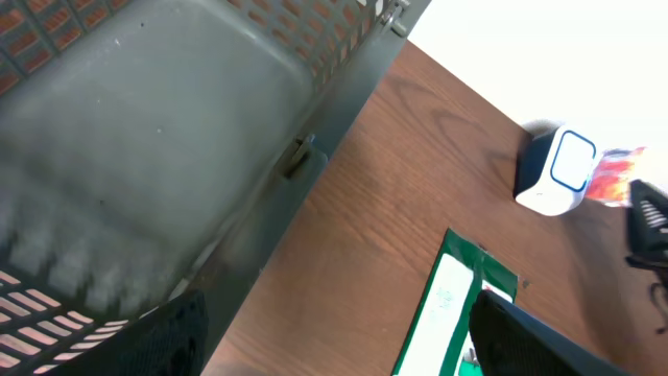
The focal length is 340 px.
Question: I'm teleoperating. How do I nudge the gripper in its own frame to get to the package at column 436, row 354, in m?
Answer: The hand-frame displacement from the fingertips to the package at column 436, row 354 is 0.126m to the right, 0.301m down and 0.218m forward.

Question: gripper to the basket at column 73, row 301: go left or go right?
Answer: To center on the basket at column 73, row 301, the arm must translate left.

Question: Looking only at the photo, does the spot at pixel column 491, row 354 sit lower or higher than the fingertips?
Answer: The spot at pixel column 491, row 354 is lower in the photo.

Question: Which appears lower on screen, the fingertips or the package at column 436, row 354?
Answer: The package at column 436, row 354 is lower in the shot.

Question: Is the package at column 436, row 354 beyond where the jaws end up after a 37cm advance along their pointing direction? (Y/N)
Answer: N.

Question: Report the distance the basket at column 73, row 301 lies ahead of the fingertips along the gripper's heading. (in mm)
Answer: The forward distance from the fingertips along the approach axis to the basket at column 73, row 301 is 150mm.

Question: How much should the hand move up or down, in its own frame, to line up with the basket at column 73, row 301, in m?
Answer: The gripper's vertical error to the basket at column 73, row 301, expressed in its own frame, is 0.147m down.

